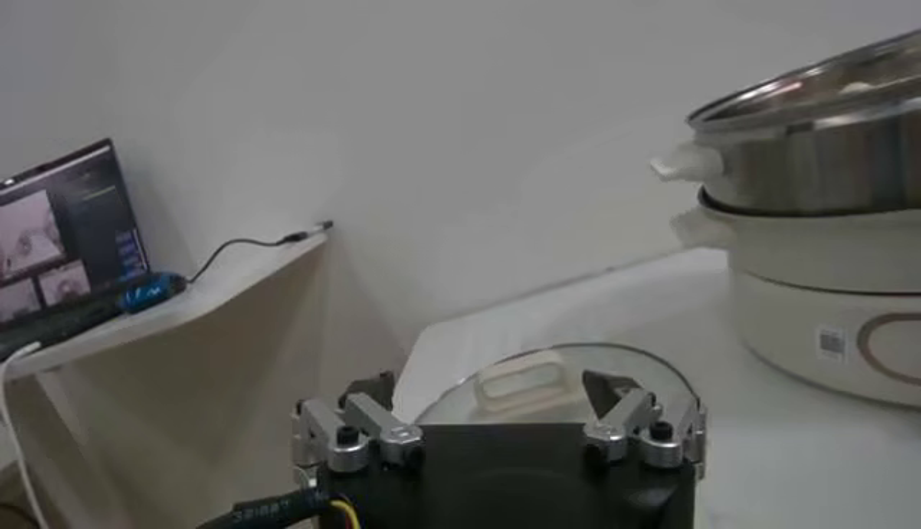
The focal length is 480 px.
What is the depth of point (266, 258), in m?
0.639
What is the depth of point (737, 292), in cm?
40.9
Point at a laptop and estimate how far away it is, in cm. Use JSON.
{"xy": [72, 249], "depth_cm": 79.3}
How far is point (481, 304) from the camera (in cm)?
78.0
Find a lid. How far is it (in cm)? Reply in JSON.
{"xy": [536, 388], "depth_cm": 42.2}
